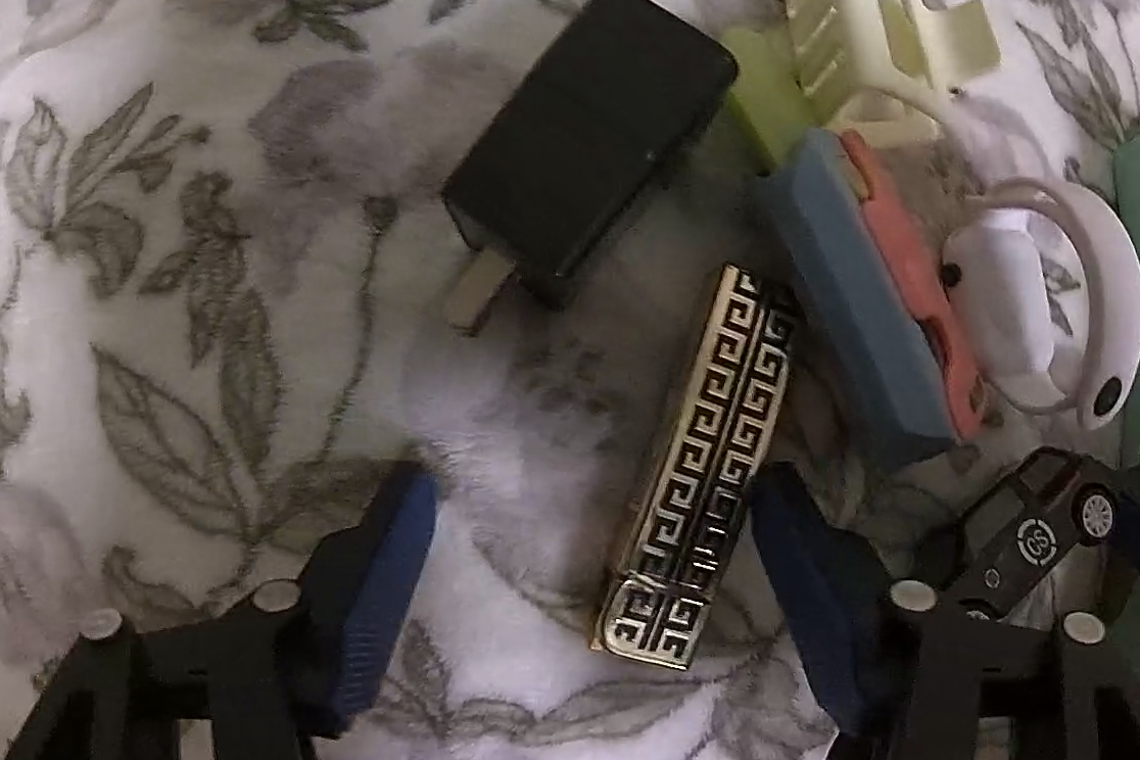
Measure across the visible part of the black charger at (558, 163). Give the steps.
Real size ≈ 2.7 cm
Opposite edges: (495, 114), (627, 217)
Size in the image = √((627 − 495)² + (217 − 114)²) = 167 px
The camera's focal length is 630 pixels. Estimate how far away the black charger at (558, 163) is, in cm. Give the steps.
Distance from the camera = focal length × real size ÷ size in the image = 630 × 2.7 ÷ 167 = 10.2 cm
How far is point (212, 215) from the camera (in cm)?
12.7
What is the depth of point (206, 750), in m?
0.102
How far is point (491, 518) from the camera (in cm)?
12.1
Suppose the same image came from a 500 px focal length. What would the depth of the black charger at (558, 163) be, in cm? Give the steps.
Distance from the camera = focal length × real size ÷ size in the image = 500 × 2.7 ÷ 167 = 8.1 cm
